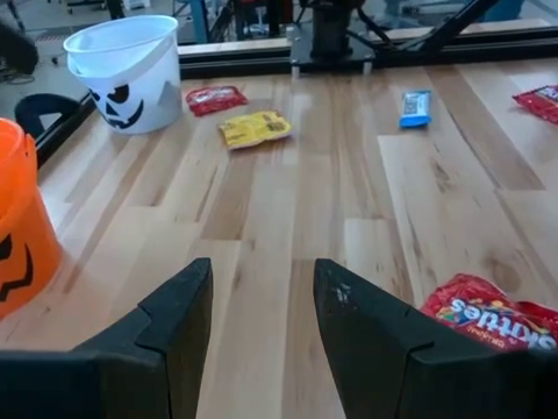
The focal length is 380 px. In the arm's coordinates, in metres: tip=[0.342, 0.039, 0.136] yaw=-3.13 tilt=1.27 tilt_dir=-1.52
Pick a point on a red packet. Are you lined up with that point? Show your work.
Red packet: at (492, 314)
Where the gripper would land, going straight down: below the picture
Offset right in the picture ≈ 0.136 m
Offset up in the picture ≈ 0.071 m
Picture right, in the arm's axes = (cos(yaw), sin(yaw)) = (cos(-3.13), sin(-3.13)) = (-1.000, -0.012)
Picture up, in the arm's axes = (-sin(yaw), cos(yaw)) = (0.012, -1.000)
Move = offset right × picture right + offset up × picture up = 0.136 × (-1.000, -0.012) + 0.071 × (0.012, -1.000) = (-0.135, -0.073) m
New position = tip + move = (0.342, 0.039) + (-0.135, -0.073) = (0.207, -0.034) m
Length of the move = √((-0.135)² + (-0.073)²) = 0.153 m
Lined up (within 0.02 m)? 0.153 ≥ 0.02, so no
